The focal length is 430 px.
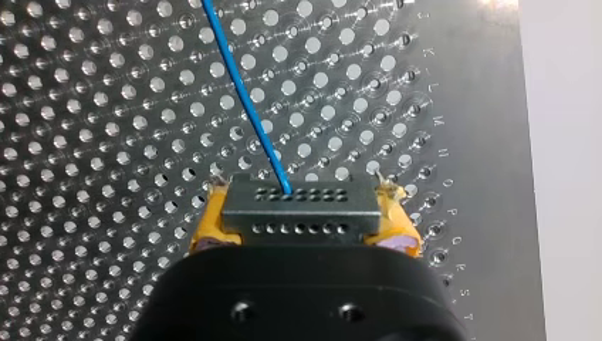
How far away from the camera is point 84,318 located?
13.24 inches

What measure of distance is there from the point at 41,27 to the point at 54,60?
0.066 ft

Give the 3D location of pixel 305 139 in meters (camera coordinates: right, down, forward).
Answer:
(0.002, -0.027, 0.270)

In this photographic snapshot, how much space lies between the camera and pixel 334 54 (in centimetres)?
25.2

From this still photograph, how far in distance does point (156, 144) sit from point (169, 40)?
0.07 metres

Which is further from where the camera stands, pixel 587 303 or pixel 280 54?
pixel 587 303

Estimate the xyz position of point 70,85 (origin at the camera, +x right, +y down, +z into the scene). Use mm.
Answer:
(-149, -62, 275)

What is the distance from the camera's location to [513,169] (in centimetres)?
26.4

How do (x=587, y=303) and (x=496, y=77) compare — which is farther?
(x=587, y=303)

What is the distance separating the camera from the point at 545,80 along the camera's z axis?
27.0 centimetres

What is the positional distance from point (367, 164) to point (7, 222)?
0.865 feet

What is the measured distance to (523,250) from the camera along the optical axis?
0.921ft

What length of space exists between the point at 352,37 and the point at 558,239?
203 millimetres

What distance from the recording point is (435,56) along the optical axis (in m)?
0.25

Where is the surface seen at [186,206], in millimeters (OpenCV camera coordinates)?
(-80, 17, 295)

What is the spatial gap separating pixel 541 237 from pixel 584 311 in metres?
0.07

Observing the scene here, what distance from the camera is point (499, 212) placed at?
0.27 meters

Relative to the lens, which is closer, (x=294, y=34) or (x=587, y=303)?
(x=294, y=34)

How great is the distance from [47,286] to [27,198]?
0.238ft

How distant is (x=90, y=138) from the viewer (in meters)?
0.28

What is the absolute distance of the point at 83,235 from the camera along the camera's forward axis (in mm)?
311
